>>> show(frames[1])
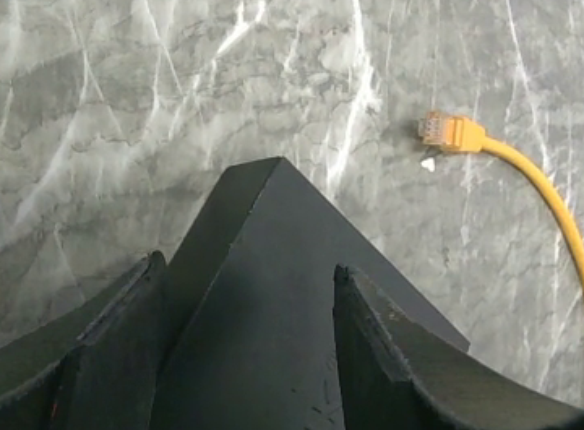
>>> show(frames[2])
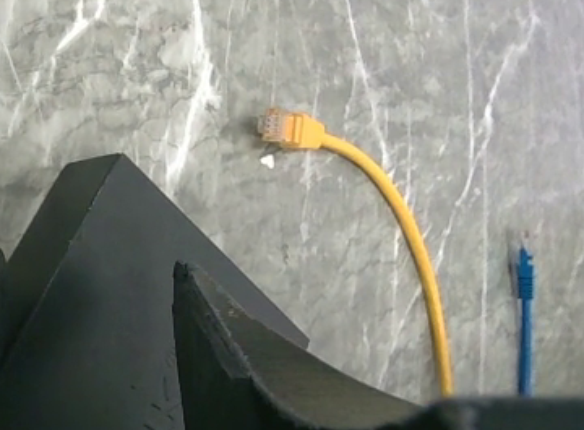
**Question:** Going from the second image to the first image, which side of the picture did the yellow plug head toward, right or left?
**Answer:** right

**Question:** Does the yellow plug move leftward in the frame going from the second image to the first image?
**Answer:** no

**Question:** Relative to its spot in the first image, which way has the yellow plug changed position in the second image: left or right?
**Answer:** left

